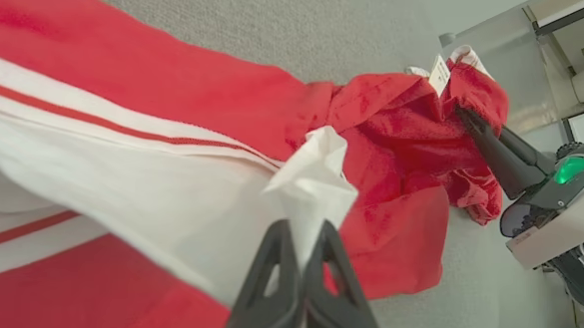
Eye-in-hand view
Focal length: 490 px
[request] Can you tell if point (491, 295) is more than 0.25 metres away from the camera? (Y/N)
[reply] Y
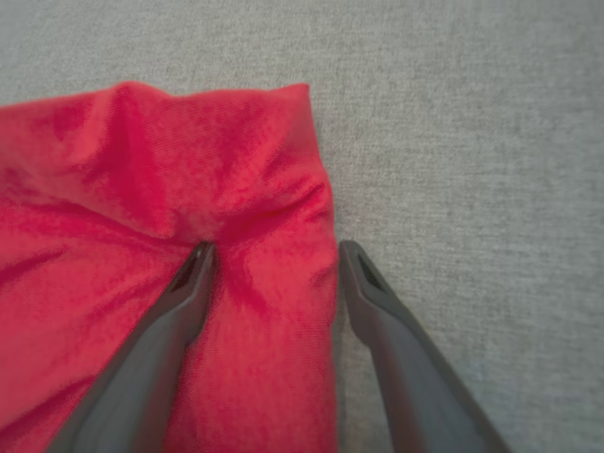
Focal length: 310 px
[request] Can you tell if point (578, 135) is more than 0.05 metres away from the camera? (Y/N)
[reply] Y
